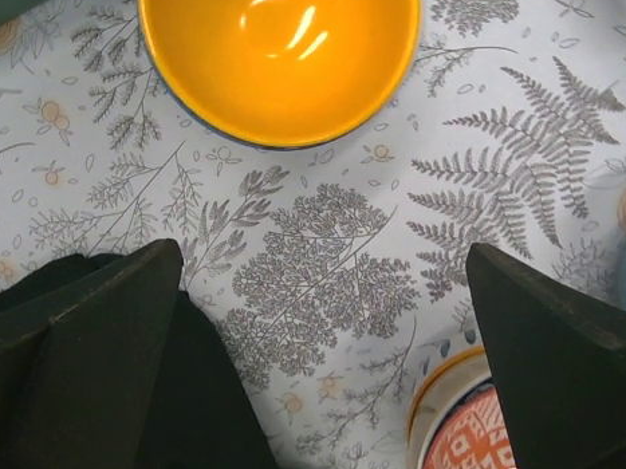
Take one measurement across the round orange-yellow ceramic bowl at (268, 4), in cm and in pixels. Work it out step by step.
True size ≈ 11.0 cm
Edges: (140, 4), (418, 4)
Size in the image = 418 − 140 = 278 px
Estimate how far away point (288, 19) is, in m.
0.24
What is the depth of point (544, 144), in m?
0.30
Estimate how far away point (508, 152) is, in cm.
30.0
